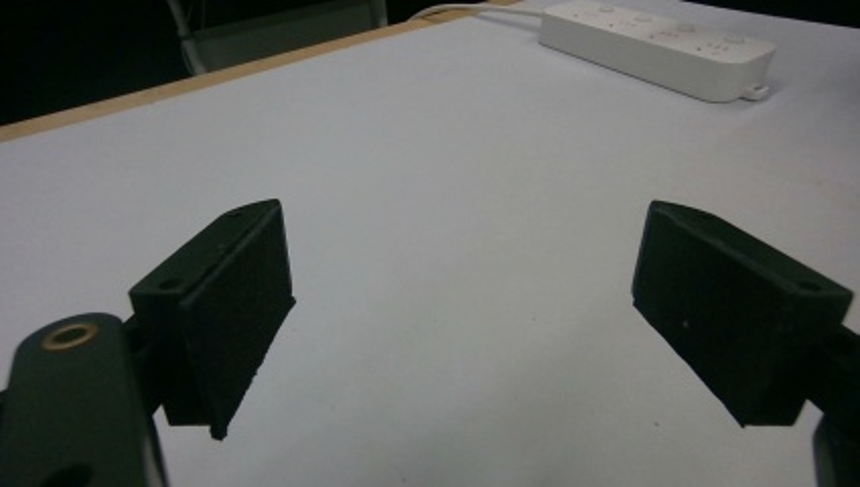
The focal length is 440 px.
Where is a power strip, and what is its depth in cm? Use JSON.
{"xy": [702, 61], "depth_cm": 33.3}
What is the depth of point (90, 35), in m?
1.213
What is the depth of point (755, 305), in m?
0.072
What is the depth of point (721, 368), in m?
0.081
